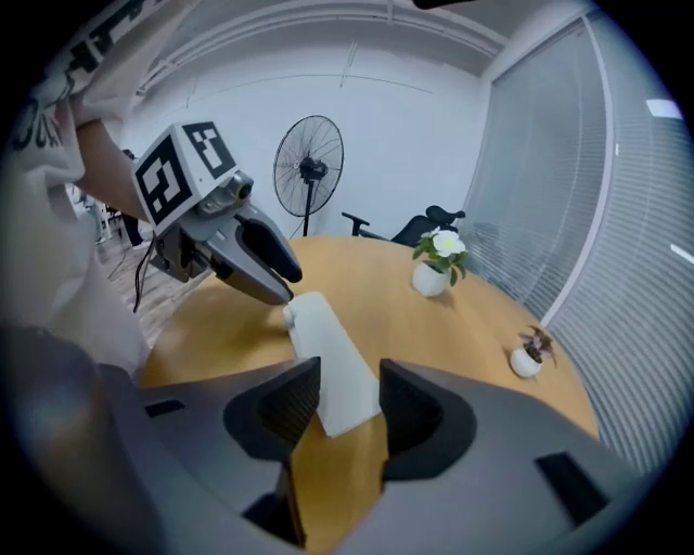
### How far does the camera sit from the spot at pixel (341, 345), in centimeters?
The depth is 16.7 centimeters.

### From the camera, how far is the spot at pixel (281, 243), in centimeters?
It's about 18.8 centimeters away.

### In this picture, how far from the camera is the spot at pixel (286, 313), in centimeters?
Its depth is about 19.8 centimeters.

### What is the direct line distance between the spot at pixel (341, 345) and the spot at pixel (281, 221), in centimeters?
Roughly 186.7 centimeters in a straight line.

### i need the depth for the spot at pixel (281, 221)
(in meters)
1.709 meters from the camera.

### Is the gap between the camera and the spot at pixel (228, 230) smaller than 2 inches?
no

